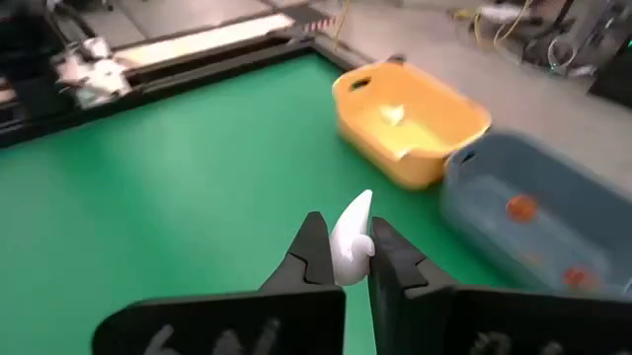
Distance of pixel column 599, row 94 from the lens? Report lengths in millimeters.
2006

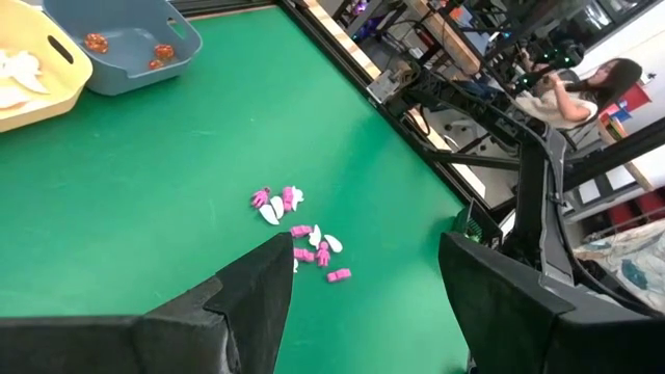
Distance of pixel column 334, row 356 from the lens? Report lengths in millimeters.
410

